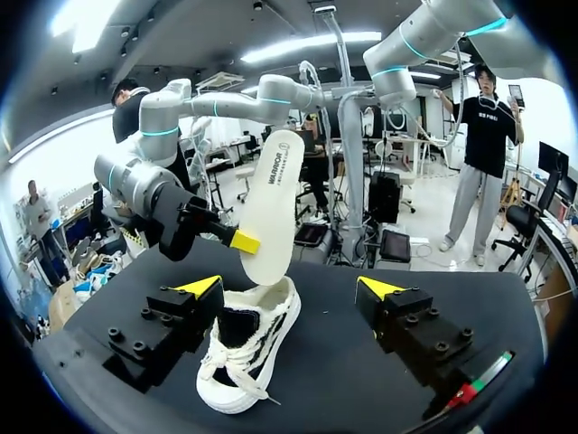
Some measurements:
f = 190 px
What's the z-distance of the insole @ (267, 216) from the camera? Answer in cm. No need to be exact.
Estimated at 28 cm.
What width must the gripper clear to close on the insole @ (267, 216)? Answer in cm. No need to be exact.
I'd estimate 7 cm.
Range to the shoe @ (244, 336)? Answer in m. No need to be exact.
It's roughly 0.19 m from the lens.
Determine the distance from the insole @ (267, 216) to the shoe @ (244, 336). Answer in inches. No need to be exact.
I'd say 7 in.
